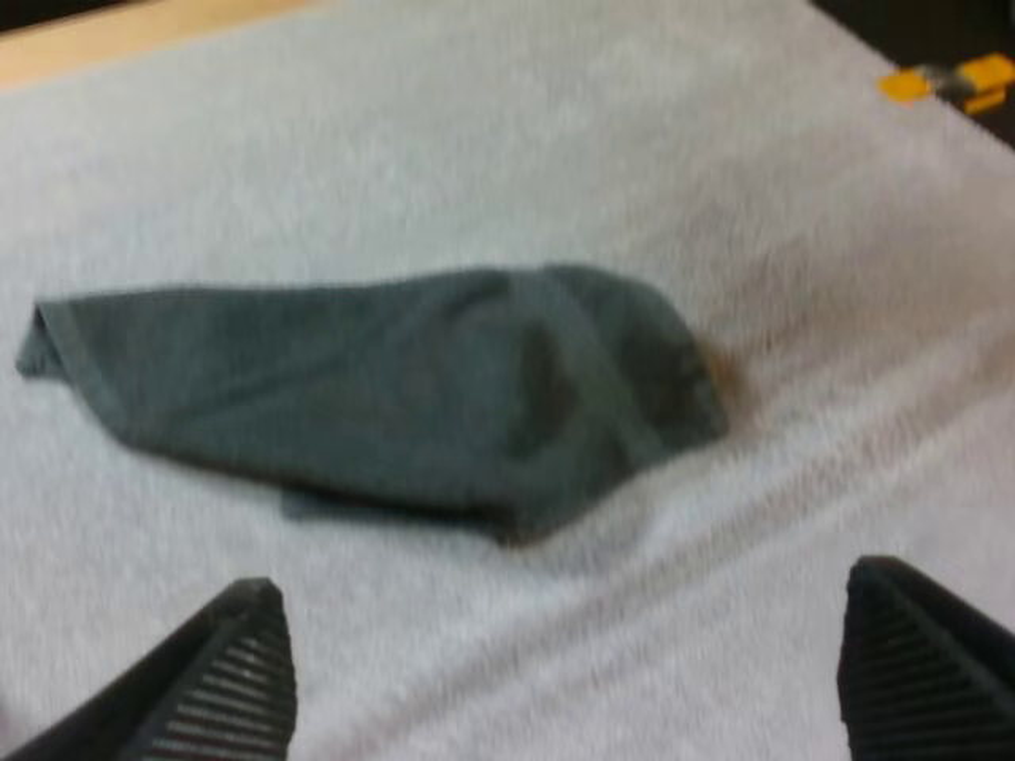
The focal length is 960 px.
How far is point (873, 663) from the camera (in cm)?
9.4
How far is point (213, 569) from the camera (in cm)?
42.1
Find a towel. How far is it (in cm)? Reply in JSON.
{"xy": [398, 389], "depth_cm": 46.7}
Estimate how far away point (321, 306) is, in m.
0.492
